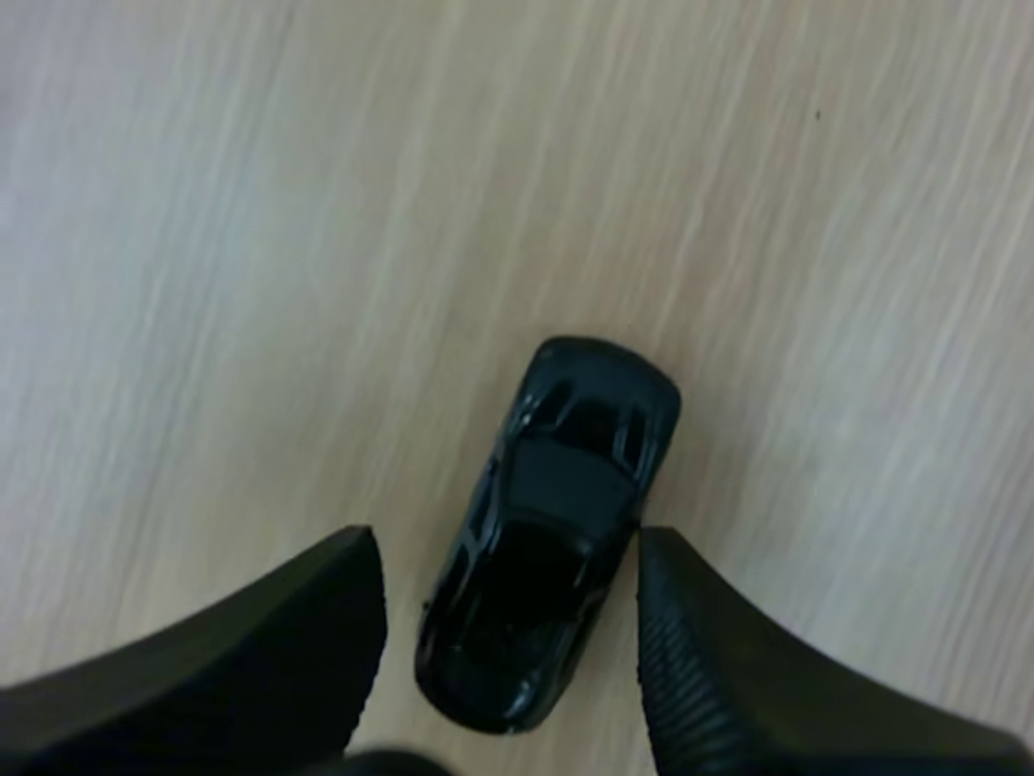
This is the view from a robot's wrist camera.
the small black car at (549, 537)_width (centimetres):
2.8
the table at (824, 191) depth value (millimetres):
130
